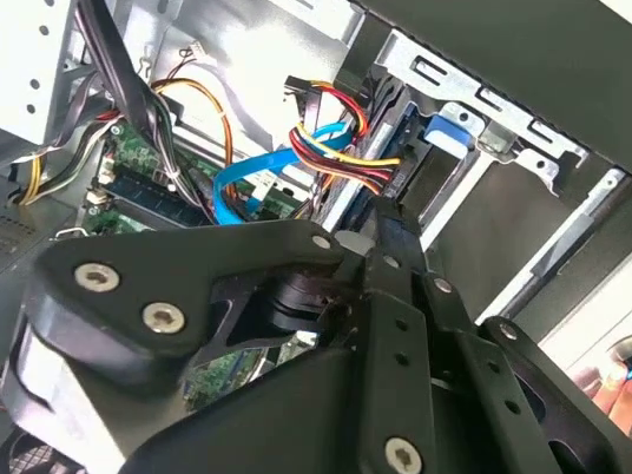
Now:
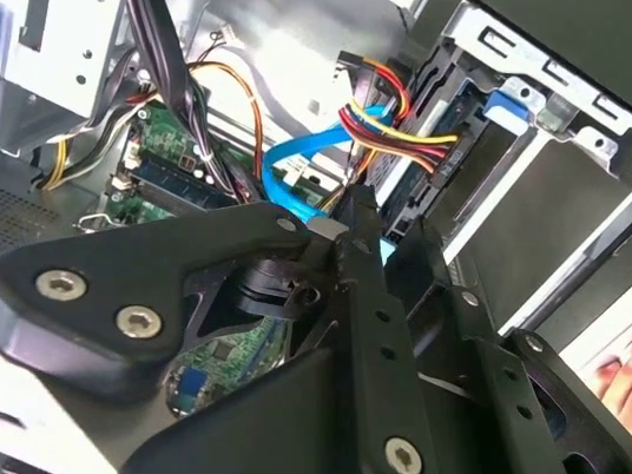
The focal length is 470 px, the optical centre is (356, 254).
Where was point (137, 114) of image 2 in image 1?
[110, 130]
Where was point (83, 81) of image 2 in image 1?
[32, 111]
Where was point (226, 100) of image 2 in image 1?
[199, 115]
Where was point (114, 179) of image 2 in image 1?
[89, 194]
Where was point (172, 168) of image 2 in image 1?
[146, 182]
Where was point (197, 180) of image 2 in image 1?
[171, 194]
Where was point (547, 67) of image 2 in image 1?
[480, 94]
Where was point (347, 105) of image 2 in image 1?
[294, 129]
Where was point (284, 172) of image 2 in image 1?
[253, 187]
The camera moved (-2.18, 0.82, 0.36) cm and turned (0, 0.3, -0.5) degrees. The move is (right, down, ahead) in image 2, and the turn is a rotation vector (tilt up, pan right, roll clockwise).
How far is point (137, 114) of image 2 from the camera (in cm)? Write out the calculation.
Same point in image 1: (110, 130)
Lens distortion: small
Corrected for the turn = (110, 130) rotated by (0, -0.3, 0.5) degrees = (108, 127)
Shift in x = 108 − 137 = -29 px
Pixels from centre = 108 − 356 = -248 px
Depth = (focal length × move right − pixels from centre × move ahead) ÷ shift = (470 × (-2.18) − (-248) × 0.36) ÷ (-29) = (-1024.6 − (-89.28)) ÷ (-29) = -935.32 ÷ (-29) = 32.3 cm
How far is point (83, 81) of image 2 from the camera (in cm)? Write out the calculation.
Same point in image 1: (32, 111)
Lens distortion: small
Corrected for the turn = (32, 111) rotated by (0, -0.3, 0.5) degrees = (30, 108)
Shift in x = 30 − 83 = -53 px
Pixels from centre = 30 − 356 = -326 px
Depth = (focal length × move right − pixels from centre × move ahead) ÷ shift = (470 × (-2.18) − (-326) × 0.36) ÷ (-53) = (-1024.6 − (-117.36)) ÷ (-53) = -907.24 ÷ (-53) = 17.1 cm
